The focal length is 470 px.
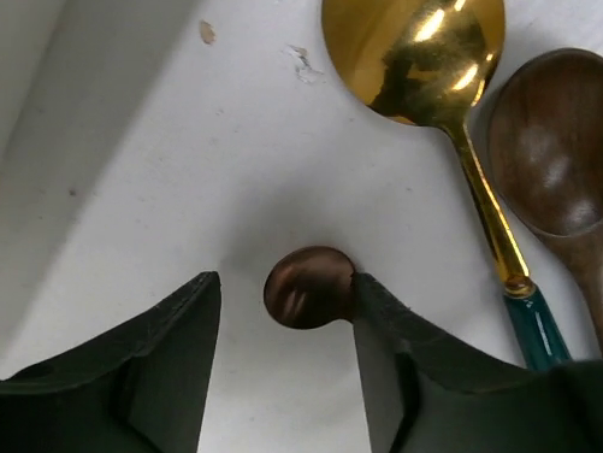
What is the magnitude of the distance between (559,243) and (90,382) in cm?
11.7

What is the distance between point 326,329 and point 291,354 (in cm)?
1.8

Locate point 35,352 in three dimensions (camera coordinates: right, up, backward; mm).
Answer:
(-107, -51, -188)

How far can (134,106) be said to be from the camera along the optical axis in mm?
134

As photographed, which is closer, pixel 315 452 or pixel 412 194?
pixel 412 194

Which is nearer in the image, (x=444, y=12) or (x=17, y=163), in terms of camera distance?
(x=444, y=12)

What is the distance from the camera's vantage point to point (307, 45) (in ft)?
0.389

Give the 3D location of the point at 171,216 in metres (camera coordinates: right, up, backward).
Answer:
(-0.041, 0.003, -0.148)

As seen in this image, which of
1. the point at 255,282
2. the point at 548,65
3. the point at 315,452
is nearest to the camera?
the point at 548,65

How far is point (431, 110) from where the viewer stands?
115 millimetres

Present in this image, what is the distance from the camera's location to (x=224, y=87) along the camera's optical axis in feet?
0.417

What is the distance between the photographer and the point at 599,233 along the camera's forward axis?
0.121 metres

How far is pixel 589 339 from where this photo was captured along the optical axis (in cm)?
14.3

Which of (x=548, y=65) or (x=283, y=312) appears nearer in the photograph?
(x=548, y=65)

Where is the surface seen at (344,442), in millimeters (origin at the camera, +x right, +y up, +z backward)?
(17, -84, -181)

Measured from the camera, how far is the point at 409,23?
0.108m

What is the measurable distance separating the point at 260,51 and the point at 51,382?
9.1 centimetres

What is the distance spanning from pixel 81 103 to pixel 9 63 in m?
0.020

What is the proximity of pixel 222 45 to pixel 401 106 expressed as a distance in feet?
0.160

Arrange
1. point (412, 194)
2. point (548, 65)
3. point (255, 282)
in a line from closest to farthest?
point (548, 65), point (412, 194), point (255, 282)

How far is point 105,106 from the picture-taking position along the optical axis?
0.443 feet

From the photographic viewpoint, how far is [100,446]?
6.3 centimetres
